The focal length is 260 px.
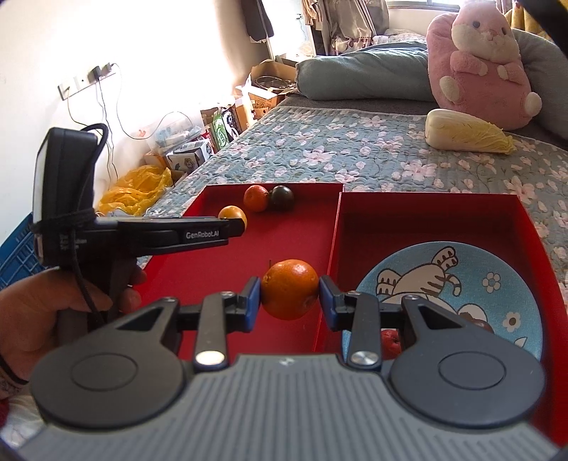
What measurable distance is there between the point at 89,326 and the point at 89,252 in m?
0.051

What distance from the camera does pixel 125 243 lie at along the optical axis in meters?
0.130

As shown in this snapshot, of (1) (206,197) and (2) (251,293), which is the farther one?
(1) (206,197)

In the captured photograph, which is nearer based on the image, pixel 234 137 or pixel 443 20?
pixel 443 20

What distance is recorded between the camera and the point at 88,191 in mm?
117

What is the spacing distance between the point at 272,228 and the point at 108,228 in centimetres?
26.0

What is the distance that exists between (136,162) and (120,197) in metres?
0.296

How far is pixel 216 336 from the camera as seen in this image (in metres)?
0.066

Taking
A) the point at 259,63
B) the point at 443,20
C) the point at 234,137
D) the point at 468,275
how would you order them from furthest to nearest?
1. the point at 259,63
2. the point at 234,137
3. the point at 443,20
4. the point at 468,275

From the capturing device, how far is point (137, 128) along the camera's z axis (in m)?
1.214

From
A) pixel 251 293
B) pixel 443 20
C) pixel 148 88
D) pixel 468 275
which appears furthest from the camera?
pixel 148 88

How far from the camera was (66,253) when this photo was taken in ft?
0.342

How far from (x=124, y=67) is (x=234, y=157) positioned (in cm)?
113.0

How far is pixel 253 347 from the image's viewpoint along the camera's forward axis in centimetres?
24.0

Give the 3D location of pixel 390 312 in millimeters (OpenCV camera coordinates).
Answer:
(37, 34, 86)

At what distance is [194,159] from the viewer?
1141mm

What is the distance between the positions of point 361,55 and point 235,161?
536 mm

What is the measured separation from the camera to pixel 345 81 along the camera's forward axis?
0.705 meters

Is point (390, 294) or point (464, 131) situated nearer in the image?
point (390, 294)

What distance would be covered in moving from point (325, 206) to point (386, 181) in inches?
4.65

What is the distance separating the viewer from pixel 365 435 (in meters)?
0.033

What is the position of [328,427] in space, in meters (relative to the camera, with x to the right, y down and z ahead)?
(0.007, 0.038, 0.036)

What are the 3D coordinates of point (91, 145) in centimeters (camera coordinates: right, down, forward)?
(-11.1, -4.1, 11.4)
